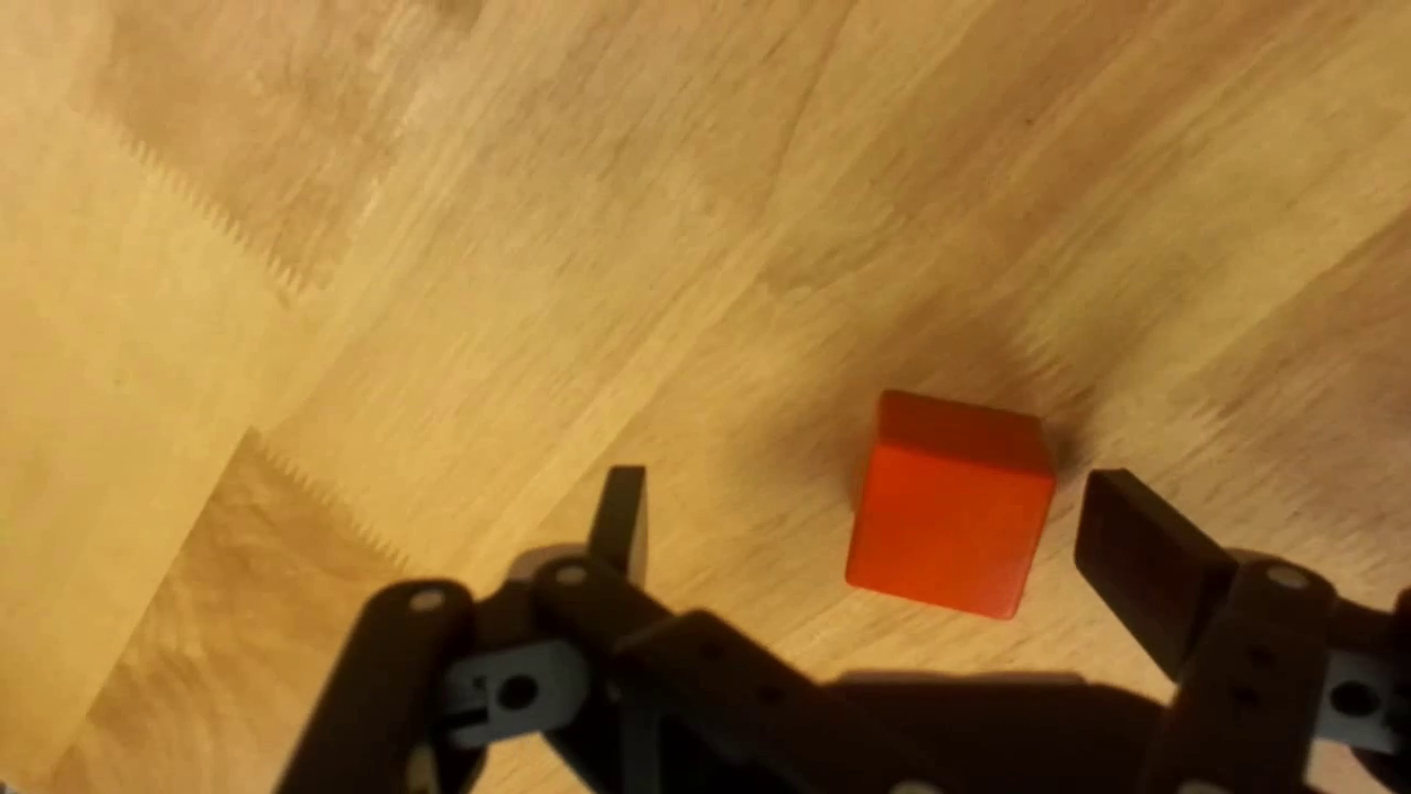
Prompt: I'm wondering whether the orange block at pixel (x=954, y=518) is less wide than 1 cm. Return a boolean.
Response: false

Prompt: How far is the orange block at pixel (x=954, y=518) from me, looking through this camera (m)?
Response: 0.151 m

